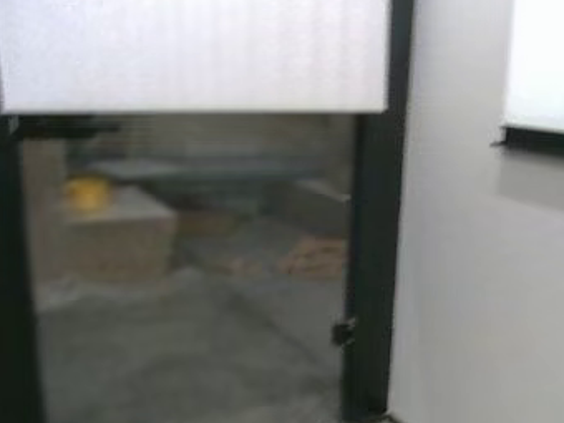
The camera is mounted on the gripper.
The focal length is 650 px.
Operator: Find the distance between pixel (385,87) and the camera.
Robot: roughly 1899mm
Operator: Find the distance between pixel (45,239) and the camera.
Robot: roughly 1648mm
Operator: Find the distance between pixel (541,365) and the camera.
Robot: roughly 1496mm
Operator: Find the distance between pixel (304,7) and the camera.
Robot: roughly 1755mm
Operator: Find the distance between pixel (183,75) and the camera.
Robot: roughly 1671mm
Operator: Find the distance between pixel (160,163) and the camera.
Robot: roughly 1727mm
